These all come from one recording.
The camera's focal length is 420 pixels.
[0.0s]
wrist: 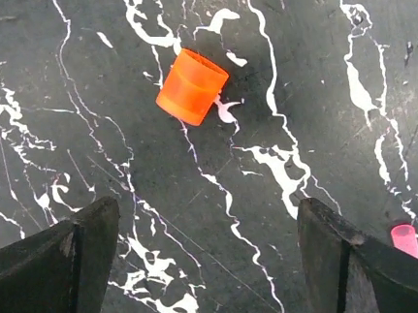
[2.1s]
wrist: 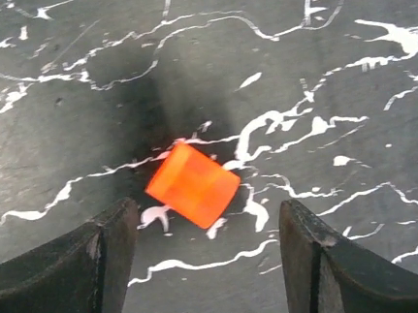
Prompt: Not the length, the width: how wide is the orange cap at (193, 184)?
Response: 3 centimetres

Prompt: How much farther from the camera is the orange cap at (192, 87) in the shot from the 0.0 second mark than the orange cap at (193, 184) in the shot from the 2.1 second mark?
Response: 3 centimetres

